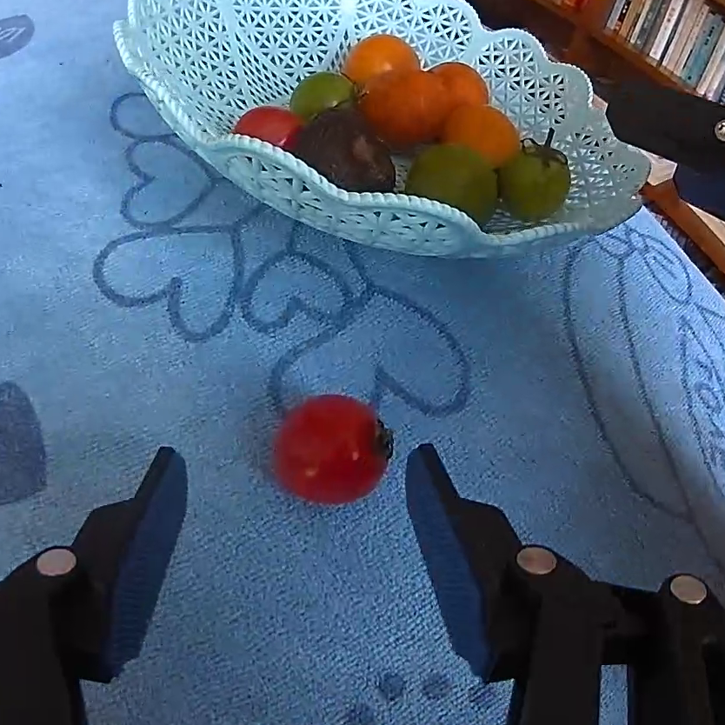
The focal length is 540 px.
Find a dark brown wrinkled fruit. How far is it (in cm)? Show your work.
Pixel: (337, 141)
Opposite edges: (310, 121), (395, 182)
Size in pixels = sqrt((395 - 310)**2 + (182 - 121)**2) = 105 px
Real size ~ 3.7 cm
Depth = focal length * real size / size in pixels = 540 * 3.7 / 105 = 19.0 cm
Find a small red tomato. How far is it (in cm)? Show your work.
Pixel: (333, 447)
Opposite edges: (279, 429), (384, 471)
Size in pixels = sqrt((384 - 279)**2 + (471 - 429)**2) = 113 px
Real size ~ 2.8 cm
Depth = focal length * real size / size in pixels = 540 * 2.8 / 113 = 13.4 cm
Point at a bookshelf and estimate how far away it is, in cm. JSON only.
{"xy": [579, 31], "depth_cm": 106.1}
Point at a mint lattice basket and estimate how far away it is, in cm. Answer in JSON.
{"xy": [222, 47], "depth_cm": 22.7}
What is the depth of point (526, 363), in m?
0.169
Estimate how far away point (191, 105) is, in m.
0.198
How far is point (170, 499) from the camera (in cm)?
10.5
